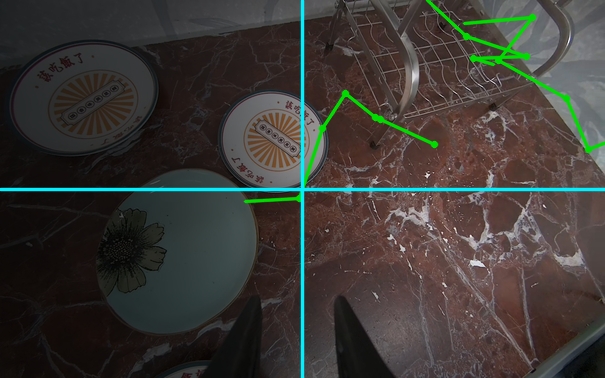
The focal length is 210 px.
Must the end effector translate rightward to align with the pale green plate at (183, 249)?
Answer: No
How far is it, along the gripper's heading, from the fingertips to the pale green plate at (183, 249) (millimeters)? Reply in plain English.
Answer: Looks like 164 mm.
